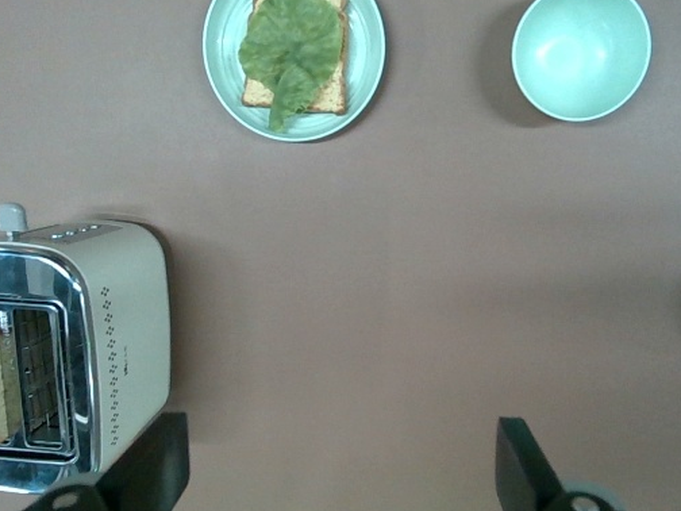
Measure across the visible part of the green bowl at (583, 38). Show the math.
Actual size ≈ 13.5 cm
Edge pixels: (512, 50), (650, 50)
Size in pixels = 650 - 512 = 138 px
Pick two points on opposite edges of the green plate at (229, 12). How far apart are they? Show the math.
Actual size ≈ 19.9 cm
Edge pixels: (203, 45), (384, 45)
Size in pixels = 384 - 203 = 181 px
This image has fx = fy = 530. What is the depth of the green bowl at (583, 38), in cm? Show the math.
Distance = focal length × actual size / size in pixels = 530 × 13.5 / 138 = 51.8 cm
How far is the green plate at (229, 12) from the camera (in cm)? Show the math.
Distance = focal length × actual size / size in pixels = 530 × 19.9 / 181 = 58.3 cm
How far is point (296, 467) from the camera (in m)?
0.69
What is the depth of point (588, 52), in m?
0.56
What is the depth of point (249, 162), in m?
0.61
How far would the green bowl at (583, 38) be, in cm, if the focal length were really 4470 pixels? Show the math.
Distance = focal length × actual size / size in pixels = 4470 × 13.5 / 138 = 437.3 cm
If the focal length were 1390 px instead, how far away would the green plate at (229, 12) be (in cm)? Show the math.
Distance = focal length × actual size / size in pixels = 1390 × 19.9 / 181 = 152.8 cm
